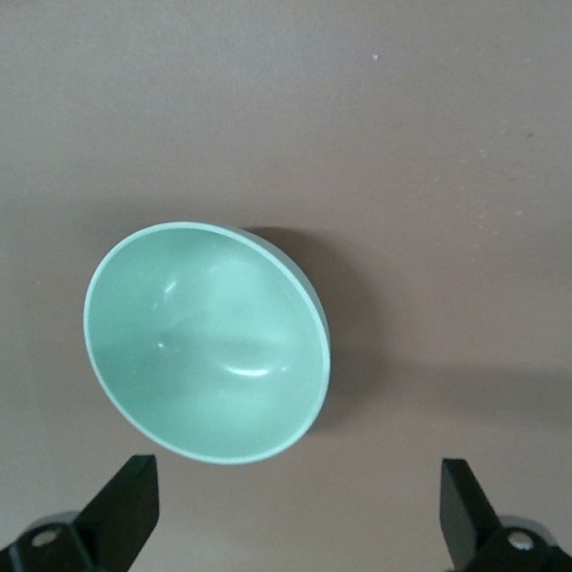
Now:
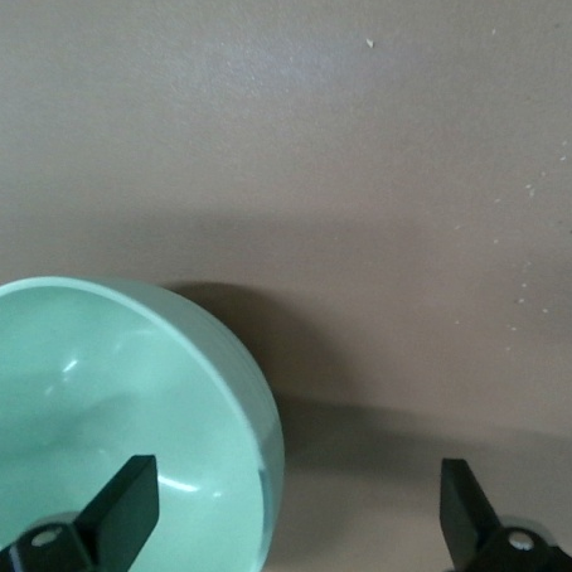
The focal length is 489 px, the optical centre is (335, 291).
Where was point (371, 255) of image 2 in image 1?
[379, 201]
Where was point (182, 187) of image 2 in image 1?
[242, 159]
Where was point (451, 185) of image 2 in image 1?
[432, 152]
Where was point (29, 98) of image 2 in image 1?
[121, 98]
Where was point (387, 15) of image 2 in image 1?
[386, 38]
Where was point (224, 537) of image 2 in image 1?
[287, 401]
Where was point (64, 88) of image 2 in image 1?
[149, 90]
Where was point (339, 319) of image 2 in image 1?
[358, 247]
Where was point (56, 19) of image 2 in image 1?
[142, 39]
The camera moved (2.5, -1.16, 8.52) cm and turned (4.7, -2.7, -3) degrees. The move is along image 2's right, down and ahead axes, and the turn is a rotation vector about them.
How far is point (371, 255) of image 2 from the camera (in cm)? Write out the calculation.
In image 1: (379, 201)
Lens distortion: small
Without the rotation = (379, 201) rotated by (-4.7, 2.7, 3) degrees = (405, 245)
Disparity in x = 405 - 371 = 34 px
Pixels from centre = 405 - 335 = 70 px
Depth = (focal length · move right - pixels from centre · move ahead) / disparity = (489 · 2.5 - 70 · 8.52) / 34 = (1222.5 - 596.4) / 34 = 626.1 / 34 = 18.4 cm
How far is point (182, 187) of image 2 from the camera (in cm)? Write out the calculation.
In image 1: (242, 159)
Lens distortion: small
Without the rotation = (242, 159) rotated by (-4.7, 2.7, 3) degrees = (273, 198)
Disparity in x = 273 - 182 = 91 px
Pixels from centre = 273 - 335 = -62 px
Depth = (focal length · move right - pixels from centre · move ahead) / disparity = (489 · 2.5 - (-62) · 8.52) / 91 = (1222.5 - (-528.24)) / 91 = 1750.74 / 91 = 19.2 cm
